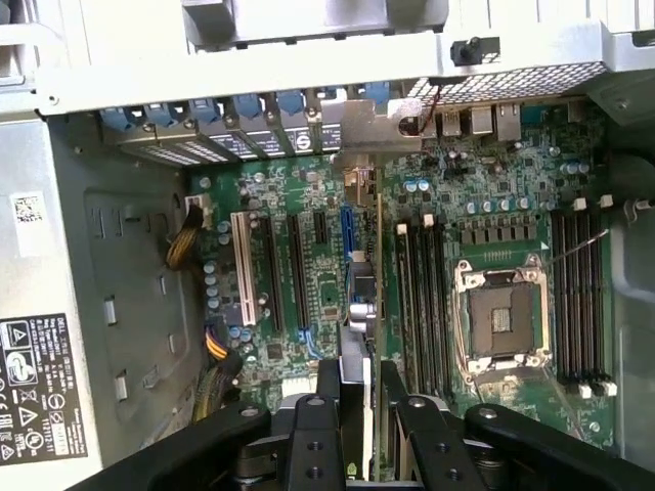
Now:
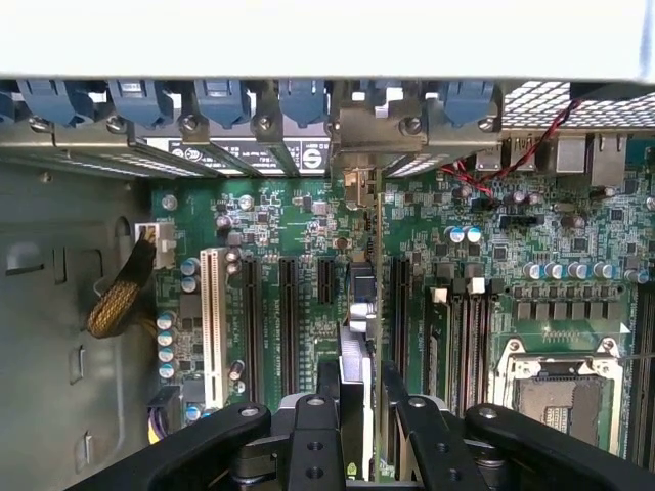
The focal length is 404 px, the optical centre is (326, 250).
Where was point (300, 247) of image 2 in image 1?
[300, 206]
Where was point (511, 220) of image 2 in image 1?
[450, 172]
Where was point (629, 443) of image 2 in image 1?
[557, 331]
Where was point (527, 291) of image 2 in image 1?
[469, 224]
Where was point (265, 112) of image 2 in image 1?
[270, 109]
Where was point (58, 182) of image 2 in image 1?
[143, 167]
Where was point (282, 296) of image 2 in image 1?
[291, 241]
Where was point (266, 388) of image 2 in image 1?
[285, 312]
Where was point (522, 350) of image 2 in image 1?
[469, 268]
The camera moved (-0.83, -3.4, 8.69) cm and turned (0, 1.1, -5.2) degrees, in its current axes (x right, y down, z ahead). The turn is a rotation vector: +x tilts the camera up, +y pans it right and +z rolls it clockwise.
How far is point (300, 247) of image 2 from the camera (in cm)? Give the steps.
Same point in image 1: (300, 206)
Lens distortion: small
Without the rotation = (300, 206) rotated by (0, -1.1, 5.2) degrees = (296, 203)
Disparity in y = 203 - 247 = -44 px
Pixels from centre = 203 - 250 = -47 px
Depth = (focal length * move down - pixels from centre * move ahead) / disparity = (404 * (-3.4) - (-47) * 8.69) / (-44) = (-1373.6 - (-408.43)) / (-44) = -965.17 / (-44) = 21.9 cm
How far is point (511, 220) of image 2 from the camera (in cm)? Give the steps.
Same point in image 1: (450, 172)
Lens distortion: small
Without the rotation = (450, 172) rotated by (0, -1.1, 5.2) degrees = (448, 184)
Disparity in x = 448 - 511 = -63 px
Pixels from centre = 448 - 326 = 122 px
Depth = (focal length * move right - pixels from centre * move ahead) / disparity = (404 * (-0.83) - 122 * 8.69) / (-63) = (-335.32 - 1060.18) / (-63) = -1395.5 / (-63) = 22.2 cm
